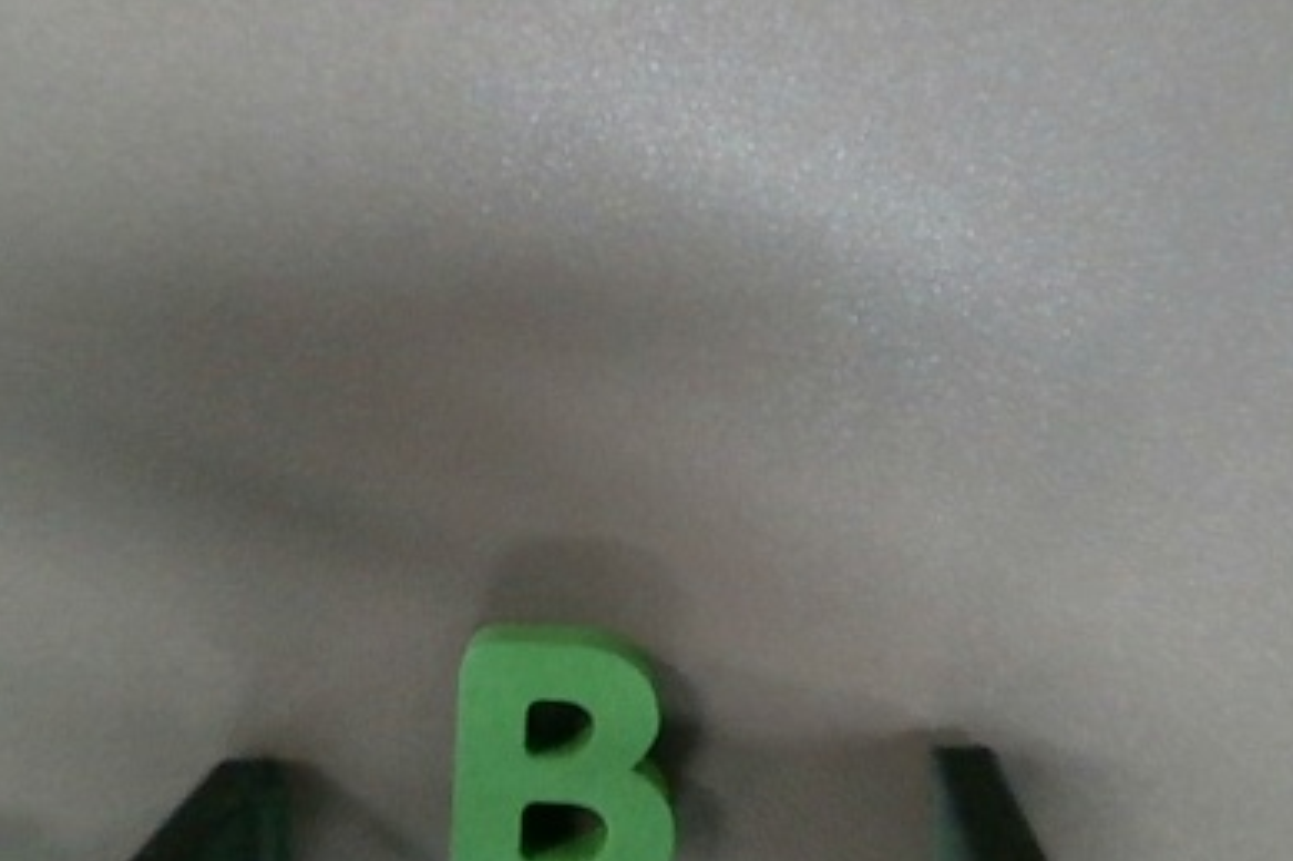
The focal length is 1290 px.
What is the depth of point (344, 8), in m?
0.142
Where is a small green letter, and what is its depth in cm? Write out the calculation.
Position in the image: (560, 789)
Endpoints: (457, 772), (656, 772)
Apparent size = 656 - 457 = 199 px
Physical size: about 2.1 cm
Depth = focal length * physical size / apparent size = 1290 * 2.1 / 199 = 13.6 cm
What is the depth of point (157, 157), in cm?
14.2
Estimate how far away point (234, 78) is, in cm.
14.2
